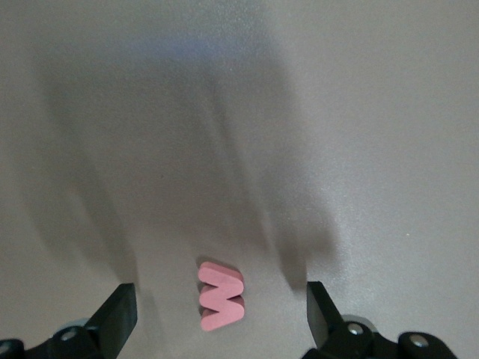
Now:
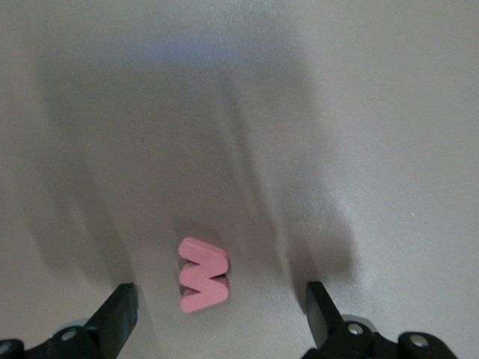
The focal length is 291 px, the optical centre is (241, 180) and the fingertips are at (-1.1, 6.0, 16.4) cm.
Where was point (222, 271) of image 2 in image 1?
[238, 292]
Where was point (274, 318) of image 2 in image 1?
[286, 331]
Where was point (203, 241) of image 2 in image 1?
[220, 265]
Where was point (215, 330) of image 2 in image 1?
[232, 346]
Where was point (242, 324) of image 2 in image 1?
[256, 339]
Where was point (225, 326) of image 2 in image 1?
[241, 342]
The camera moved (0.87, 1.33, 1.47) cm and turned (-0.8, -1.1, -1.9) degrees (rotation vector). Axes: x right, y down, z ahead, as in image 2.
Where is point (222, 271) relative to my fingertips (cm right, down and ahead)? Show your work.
Same point in image 1: (238, 292)
Lens distortion: small
Corrected for the turn = (238, 292) rotated by (0.8, 1.1, 1.9) degrees = (240, 287)
Disparity in x = 240 − 222 = 18 px
Pixels from centre = 240 − 241 = -1 px
Depth = (focal length × move right − pixels from centre × move ahead) ÷ disparity = (291 × 0.87 − (-1) × 1.47) ÷ 18 = (253.17 − (-1.47)) ÷ 18 = 254.64 ÷ 18 = 14.1 cm
Right of the camera = (x − centre x) × depth ÷ focal length = (222 − 241) × 14.1 ÷ 291 = -0.9 cm
Down from the camera = (y − centre y) × depth ÷ focal length = (271 − 180) × 14.1 ÷ 291 = 4.4 cm
Offset = (right, down, depth) − fingertips = (-0.9, 4.4, 14.1) − (-1.1, 6.0, 16.4) = (0.2, -1.6, -2.3) cm
If I closed now, would that point be between the fingertips? no
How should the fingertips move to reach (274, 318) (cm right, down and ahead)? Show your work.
Same point in image 1: (286, 331)
Lens distortion: small
Corrected for the turn = (286, 331) rotated by (0.8, 1.1, 1.9) degrees = (286, 328)
Disparity in x = 286 − 274 = 12 px
Pixels from centre = 286 − 241 = 45 px
Depth = (focal length × move right − pixels from centre × move ahead) ÷ disparity = (291 × 0.87 − 45 × 1.47) ÷ 12 = (253.17 − 66.15) ÷ 12 = 187.02 ÷ 12 = 15.6 cm
Right of the camera = (x − centre x) × depth ÷ focal length = (274 − 241) × 15.6 ÷ 291 = 1.8 cm
Down from the camera = (y − centre y) × depth ÷ focal length = (318 − 180) × 15.6 ÷ 291 = 7.4 cm
Offset = (right, down, depth) − fingertips = (1.8, 7.4, 15.6) − (-1.1, 6.0, 16.4) = (2.9, 1.4, -0.8) cm
If I closed now, would that point be between the fingertips? maybe
